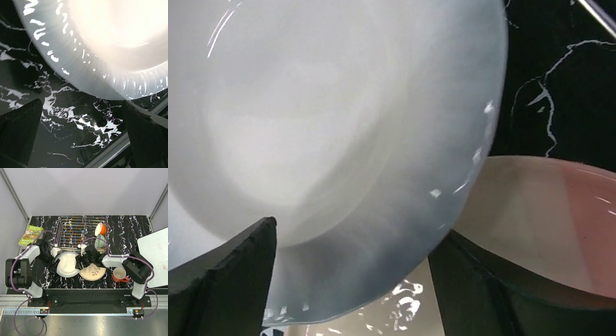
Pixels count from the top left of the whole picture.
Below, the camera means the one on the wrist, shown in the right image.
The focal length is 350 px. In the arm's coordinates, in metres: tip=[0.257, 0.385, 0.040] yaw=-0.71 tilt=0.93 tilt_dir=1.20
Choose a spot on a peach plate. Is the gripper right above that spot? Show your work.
Peach plate: pixel (525, 216)
Where the gripper would land: (348, 228)
Offset right in the picture ≈ 0.070 m
Offset up in the picture ≈ 0.006 m
Picture right, in the arm's axes = (cos(yaw), sin(yaw)) = (cos(-0.71), sin(-0.71)) = (0.758, -0.652)
Picture up, in the arm's axes = (-sin(yaw), cos(yaw)) = (0.652, 0.758)
Move = offset right * picture right + offset up * picture up = 0.070 * (0.758, -0.652) + 0.006 * (0.652, 0.758) = (0.057, -0.041) m
New position = tip + move = (0.257, 0.385) + (0.057, -0.041) = (0.314, 0.344) m
Distance to move = sqrt(0.057^2 + (-0.041)^2) = 0.070 m
Lined up (within 0.02 m)? 0.070 >= 0.02, so no
